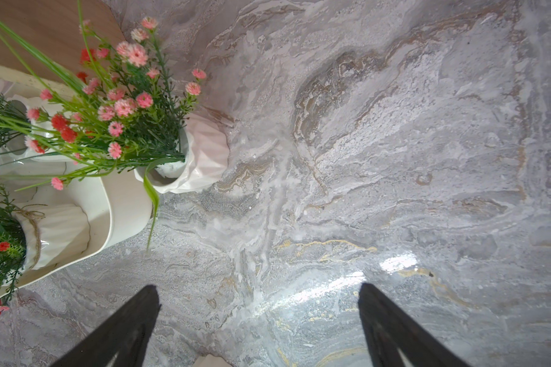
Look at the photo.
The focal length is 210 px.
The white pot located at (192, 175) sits 5.9 inches from the gripper's fingertips.
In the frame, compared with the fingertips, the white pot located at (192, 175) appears higher.
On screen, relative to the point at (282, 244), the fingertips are lower.
